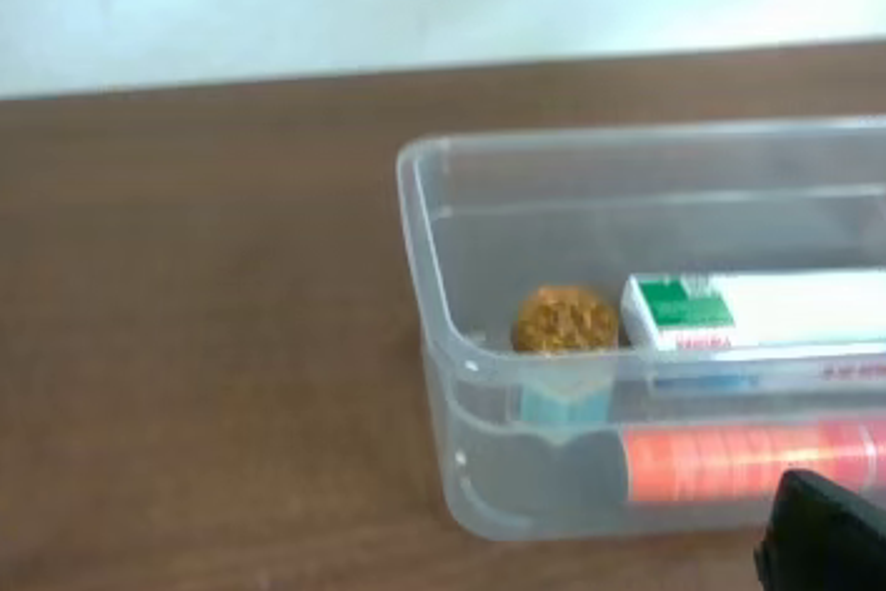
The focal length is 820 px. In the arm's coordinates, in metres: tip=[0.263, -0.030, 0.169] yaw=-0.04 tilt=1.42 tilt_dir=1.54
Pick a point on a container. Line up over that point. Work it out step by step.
Container: pixel (569, 206)
Going straight down, the gripper lands: below the image
Error right in the image ≈ 0.079 m
Error up in the image ≈ 0.235 m
Image right, in the arm's axes = (cos(yaw), sin(yaw)) = (cos(-0.04), sin(-0.04)) = (0.999, -0.040)
Image up, in the arm's axes = (-sin(yaw), cos(yaw)) = (0.040, 0.999)
Move = error right × image right + error up × image up = 0.079 × (0.999, -0.040) + 0.235 × (0.040, 0.999) = (0.088, 0.232) m
Target = tip + move = (0.263, -0.030) + (0.088, 0.232) = (0.351, 0.202) m
Length of the move = √(0.088² + 0.232²) = 0.248 m
Already lined up (within 0.02 m)? 0.248 ≥ 0.02, so no
